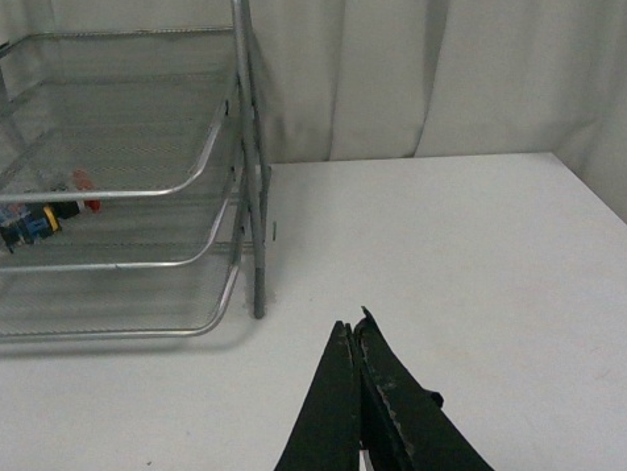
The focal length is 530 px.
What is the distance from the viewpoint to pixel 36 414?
0.38 m

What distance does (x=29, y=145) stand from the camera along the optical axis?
460 millimetres

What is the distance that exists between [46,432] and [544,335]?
15.63 inches

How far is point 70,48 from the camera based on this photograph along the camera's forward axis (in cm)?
58.3

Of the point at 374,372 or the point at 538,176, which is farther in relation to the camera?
the point at 538,176

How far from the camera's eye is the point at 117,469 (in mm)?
347

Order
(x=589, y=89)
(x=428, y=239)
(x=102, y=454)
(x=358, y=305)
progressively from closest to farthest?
1. (x=102, y=454)
2. (x=358, y=305)
3. (x=428, y=239)
4. (x=589, y=89)

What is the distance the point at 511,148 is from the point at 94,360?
1.879 ft

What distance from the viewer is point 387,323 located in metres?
0.46

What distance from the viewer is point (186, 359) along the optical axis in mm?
423

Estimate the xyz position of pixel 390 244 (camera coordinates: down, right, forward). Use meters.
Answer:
(0.009, 0.080, 0.554)

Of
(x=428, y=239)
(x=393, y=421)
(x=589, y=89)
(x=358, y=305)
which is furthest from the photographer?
(x=589, y=89)

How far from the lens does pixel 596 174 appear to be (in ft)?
2.30

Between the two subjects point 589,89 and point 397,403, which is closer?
point 397,403

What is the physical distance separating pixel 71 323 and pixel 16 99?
0.26 m

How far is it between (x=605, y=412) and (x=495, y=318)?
10.7 cm

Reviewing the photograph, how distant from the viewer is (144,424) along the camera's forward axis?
375mm

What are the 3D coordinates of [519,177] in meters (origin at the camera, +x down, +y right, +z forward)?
(-0.073, 0.258, 0.668)

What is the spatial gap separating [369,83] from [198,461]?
18.11 inches

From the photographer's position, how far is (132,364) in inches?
16.52

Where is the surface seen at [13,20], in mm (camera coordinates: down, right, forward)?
(-241, -337, 559)

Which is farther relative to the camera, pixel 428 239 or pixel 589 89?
pixel 589 89

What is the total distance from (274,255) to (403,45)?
289mm
